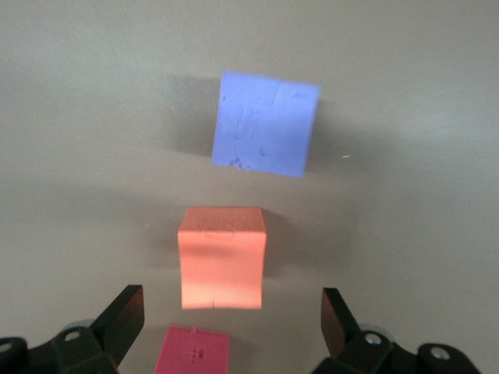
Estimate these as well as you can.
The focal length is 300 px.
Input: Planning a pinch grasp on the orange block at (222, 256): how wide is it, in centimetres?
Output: Roughly 6.0cm.
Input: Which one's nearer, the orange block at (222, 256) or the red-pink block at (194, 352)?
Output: The orange block.
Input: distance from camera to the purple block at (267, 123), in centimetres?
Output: Roughly 19.1cm.
